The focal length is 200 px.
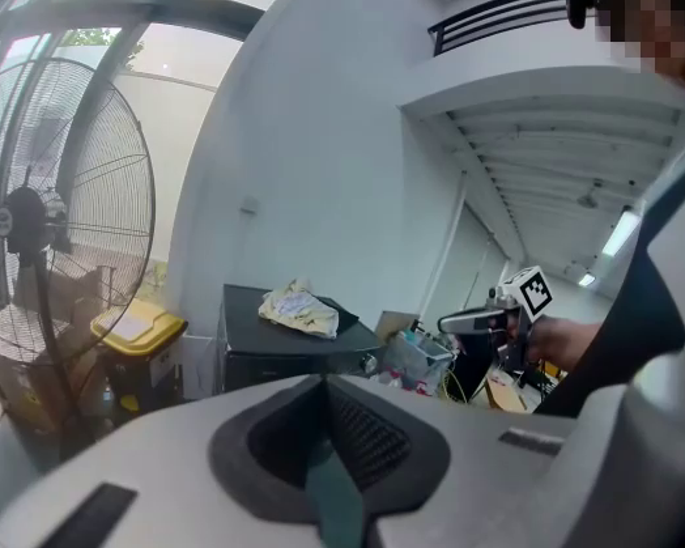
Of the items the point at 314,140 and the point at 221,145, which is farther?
the point at 314,140

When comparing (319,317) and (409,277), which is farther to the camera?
(409,277)

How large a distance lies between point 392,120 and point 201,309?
187.8 cm

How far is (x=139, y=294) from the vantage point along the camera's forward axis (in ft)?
3.147

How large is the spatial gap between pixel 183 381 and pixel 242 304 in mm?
762

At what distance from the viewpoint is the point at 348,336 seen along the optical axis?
2.398 ft

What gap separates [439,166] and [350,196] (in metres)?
1.152

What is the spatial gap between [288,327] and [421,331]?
71.11 inches

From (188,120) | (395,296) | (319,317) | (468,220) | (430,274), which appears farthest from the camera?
(468,220)

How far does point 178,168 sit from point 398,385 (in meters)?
2.295

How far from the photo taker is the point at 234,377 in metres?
0.420

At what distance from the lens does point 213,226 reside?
916 millimetres

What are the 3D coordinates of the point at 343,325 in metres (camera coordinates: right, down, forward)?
(0.005, 0.215, 0.812)

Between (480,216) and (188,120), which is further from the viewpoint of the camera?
(480,216)

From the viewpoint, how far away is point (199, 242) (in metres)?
0.893

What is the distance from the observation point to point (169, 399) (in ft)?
2.613

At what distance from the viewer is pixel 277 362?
0.473 m

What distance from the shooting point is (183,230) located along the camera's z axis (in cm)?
82.6

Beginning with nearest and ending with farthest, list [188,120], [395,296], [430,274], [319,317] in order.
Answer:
[319,317]
[188,120]
[395,296]
[430,274]

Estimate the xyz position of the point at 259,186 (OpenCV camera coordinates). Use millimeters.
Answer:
(-454, -495, 988)

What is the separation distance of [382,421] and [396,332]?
6.919 feet

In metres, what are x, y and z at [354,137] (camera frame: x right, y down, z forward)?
(0.099, -0.918, 1.188)

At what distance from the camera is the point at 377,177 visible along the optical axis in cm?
137.4
